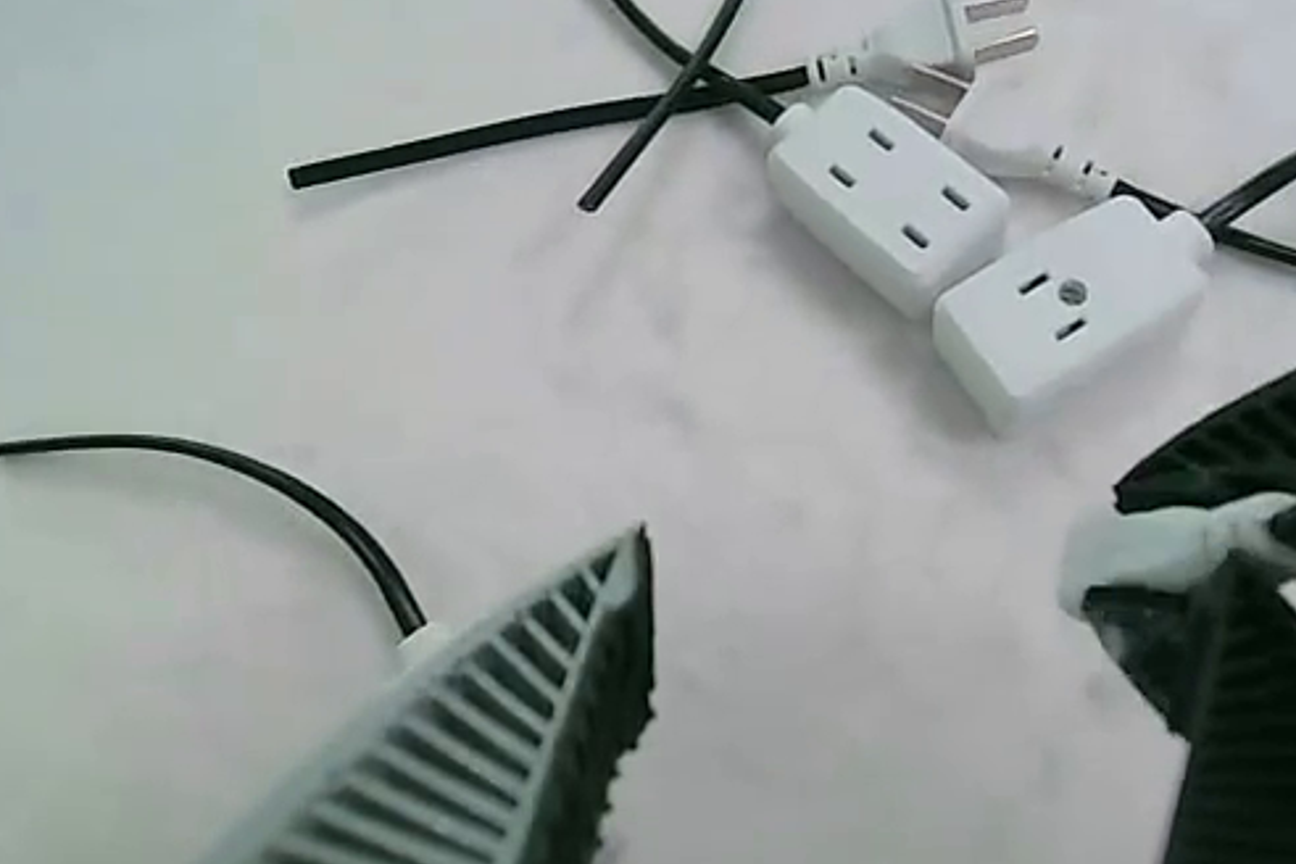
Give your best guess for how wide the plug at (1110, 277) is. (Unit: cm) Roughly is fine. Reply in plain English.
Just about 3 cm.
Camera distance of the plug at (1110, 277) in cm? Roughly is fine. Reply in plain English.
24 cm, roughly.
Check the length of the plug at (1110, 277). (Unit: cm) Roughly is fine. Reply in plain English.
Around 6 cm long.
